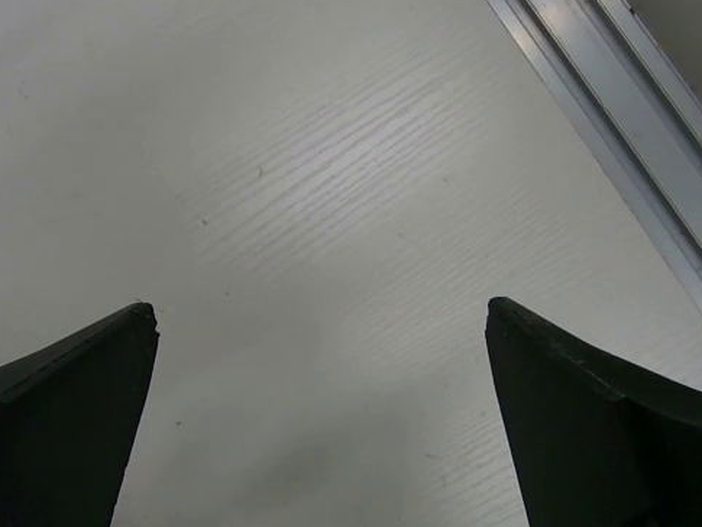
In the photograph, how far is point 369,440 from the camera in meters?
0.277

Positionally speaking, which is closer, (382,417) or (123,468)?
(123,468)

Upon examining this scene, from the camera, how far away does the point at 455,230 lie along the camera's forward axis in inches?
10.87

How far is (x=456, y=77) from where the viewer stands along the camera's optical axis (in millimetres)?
277

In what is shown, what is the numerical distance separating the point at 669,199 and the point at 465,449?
161 mm

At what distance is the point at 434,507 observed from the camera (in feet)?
0.903

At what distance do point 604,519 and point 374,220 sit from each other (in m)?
0.203

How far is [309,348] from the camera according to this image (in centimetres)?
27.9

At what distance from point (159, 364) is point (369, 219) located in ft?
0.411

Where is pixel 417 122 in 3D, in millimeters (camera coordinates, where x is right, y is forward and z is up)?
(32, 278, 69)

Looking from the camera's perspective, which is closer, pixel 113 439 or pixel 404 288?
pixel 113 439

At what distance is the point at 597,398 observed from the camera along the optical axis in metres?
0.086

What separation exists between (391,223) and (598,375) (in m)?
0.190

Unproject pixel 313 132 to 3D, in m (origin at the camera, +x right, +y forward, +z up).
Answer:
(-0.019, 0.280, 0.065)

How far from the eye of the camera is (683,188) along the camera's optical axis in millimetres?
288

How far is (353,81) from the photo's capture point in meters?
0.279

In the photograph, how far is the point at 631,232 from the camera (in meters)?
0.272

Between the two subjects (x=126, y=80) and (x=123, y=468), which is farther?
(x=126, y=80)

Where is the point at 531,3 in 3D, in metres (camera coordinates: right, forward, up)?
(0.093, 0.289, 0.134)

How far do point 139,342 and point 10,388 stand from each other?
0.157 feet

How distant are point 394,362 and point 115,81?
199 mm
